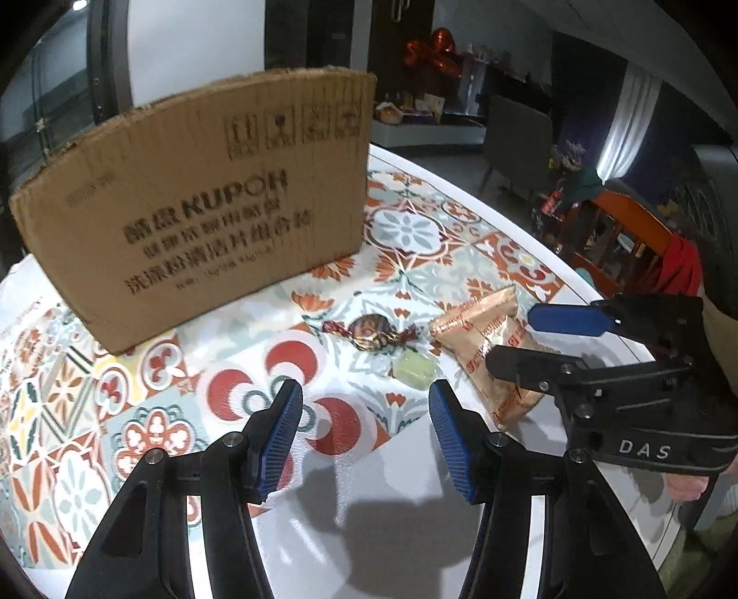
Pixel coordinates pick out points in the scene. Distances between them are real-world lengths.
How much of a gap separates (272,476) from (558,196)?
654mm

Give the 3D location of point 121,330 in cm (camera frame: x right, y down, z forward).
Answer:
(-17.2, 1.2, 14.5)

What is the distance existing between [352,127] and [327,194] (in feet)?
0.160

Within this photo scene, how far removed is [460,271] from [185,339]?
23.1 cm

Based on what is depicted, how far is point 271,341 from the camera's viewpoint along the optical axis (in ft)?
0.594

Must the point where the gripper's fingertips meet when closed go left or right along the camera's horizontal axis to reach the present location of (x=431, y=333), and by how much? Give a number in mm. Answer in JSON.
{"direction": "right", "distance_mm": 43}

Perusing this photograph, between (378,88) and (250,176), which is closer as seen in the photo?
(250,176)

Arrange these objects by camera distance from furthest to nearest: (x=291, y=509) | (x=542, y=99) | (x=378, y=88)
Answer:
(x=542, y=99), (x=378, y=88), (x=291, y=509)

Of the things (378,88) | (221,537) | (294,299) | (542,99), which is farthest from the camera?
(542,99)

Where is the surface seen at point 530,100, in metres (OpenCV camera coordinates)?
(2.152, -2.776, 2.427)

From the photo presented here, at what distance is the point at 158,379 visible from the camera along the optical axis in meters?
0.152

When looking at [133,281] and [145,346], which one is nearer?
[133,281]

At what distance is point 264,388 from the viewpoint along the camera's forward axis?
6.27 inches

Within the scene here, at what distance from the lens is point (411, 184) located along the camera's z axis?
13.52 inches

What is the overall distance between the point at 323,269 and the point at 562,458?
20.6 cm

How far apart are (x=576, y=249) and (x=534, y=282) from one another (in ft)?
1.184

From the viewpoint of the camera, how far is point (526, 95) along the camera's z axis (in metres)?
2.364

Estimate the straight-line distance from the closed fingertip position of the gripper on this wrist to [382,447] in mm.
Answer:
42

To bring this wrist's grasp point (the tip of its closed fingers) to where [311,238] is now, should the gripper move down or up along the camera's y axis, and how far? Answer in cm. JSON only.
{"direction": "up", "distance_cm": 8.9}

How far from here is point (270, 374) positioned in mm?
166

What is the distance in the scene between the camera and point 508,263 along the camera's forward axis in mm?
254

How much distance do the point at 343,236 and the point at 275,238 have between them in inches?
2.27

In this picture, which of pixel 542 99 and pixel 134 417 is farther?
pixel 542 99

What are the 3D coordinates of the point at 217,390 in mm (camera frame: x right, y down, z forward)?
(-92, 48, 154)

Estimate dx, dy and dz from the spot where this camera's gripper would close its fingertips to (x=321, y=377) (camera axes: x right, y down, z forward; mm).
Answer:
(-26, 4, 37)

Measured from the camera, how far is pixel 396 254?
0.245 m

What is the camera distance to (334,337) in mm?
187
